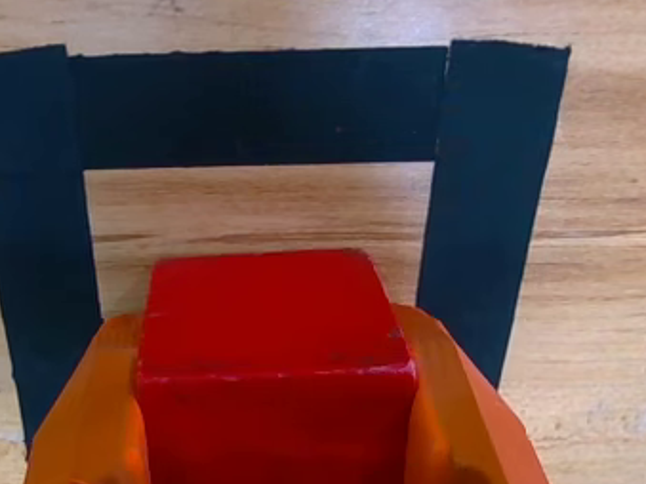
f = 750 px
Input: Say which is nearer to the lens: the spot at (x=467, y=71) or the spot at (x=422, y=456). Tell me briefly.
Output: The spot at (x=422, y=456).
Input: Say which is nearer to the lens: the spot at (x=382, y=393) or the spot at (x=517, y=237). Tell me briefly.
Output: The spot at (x=382, y=393).
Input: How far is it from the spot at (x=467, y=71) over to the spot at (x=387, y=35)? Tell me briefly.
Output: roughly 1.5cm
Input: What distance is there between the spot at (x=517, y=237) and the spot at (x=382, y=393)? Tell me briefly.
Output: Around 5.1cm, point to point.
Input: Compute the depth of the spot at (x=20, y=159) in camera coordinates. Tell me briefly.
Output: I'd estimate 12.8cm.
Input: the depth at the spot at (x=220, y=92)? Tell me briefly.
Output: 12.8cm, roughly.
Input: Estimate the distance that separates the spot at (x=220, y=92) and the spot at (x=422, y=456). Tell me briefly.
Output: That's roughly 6.7cm.
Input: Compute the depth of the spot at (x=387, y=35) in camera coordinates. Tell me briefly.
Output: Around 12.7cm.
